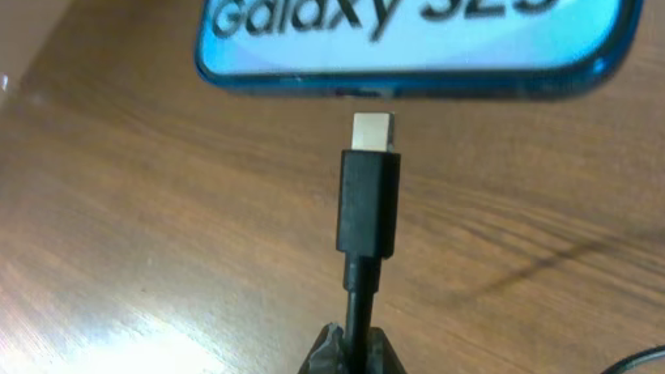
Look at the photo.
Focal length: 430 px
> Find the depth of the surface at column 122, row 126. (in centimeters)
Roughly 55.9 centimeters
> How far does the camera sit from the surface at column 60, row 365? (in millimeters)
Roughly 443 millimeters
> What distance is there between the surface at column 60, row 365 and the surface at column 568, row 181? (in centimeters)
Roughly 50.5 centimeters
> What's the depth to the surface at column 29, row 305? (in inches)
Roughly 19.7 inches
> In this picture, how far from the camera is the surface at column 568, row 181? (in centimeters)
Roughly 29.5 centimeters
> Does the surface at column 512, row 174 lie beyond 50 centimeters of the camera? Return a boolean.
False
